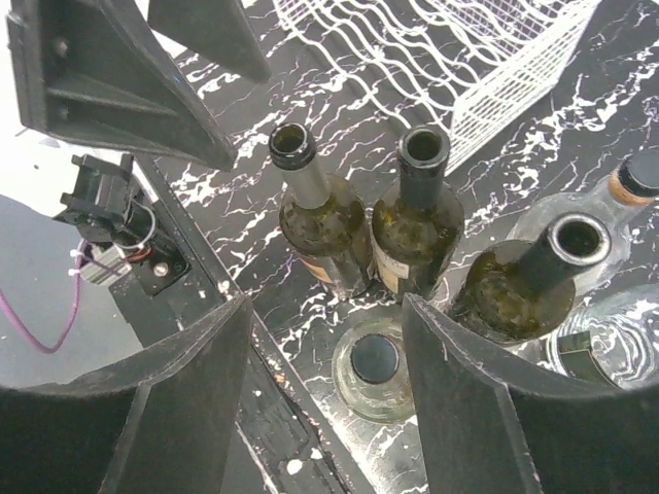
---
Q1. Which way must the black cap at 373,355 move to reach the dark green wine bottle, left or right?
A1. right

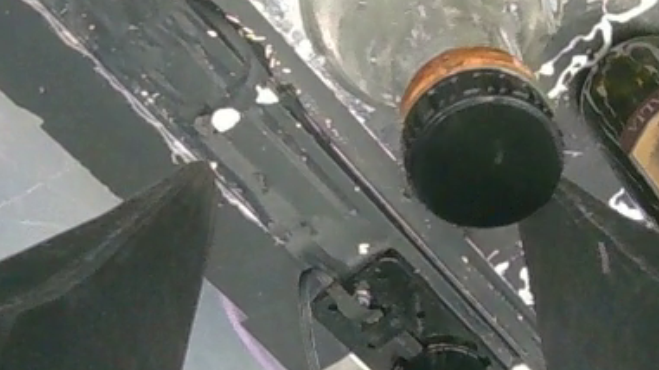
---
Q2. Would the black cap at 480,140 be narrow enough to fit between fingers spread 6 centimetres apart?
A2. yes

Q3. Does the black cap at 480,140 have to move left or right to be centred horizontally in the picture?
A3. left

